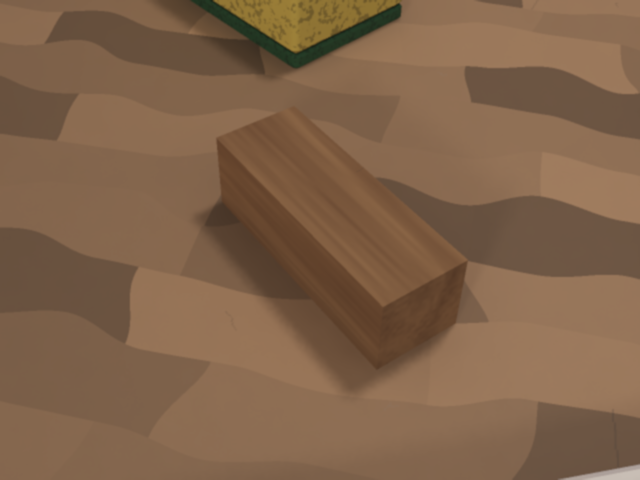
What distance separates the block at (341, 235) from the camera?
That's 223 mm.
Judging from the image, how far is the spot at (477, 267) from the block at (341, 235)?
Close to 49 mm.
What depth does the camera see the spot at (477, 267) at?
250 mm from the camera.
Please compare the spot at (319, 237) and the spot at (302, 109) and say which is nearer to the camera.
The spot at (319, 237) is closer to the camera.
